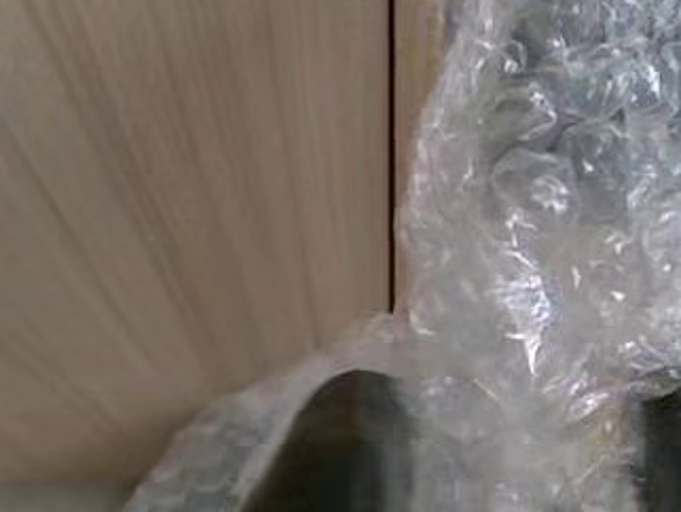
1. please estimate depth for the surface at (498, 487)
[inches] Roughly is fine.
4 inches.
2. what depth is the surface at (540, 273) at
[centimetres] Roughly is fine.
10 centimetres.
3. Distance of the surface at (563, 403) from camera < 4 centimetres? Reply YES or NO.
NO.
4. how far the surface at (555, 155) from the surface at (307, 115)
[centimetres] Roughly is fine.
19 centimetres.
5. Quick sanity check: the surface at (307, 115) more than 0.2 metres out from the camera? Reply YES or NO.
YES.
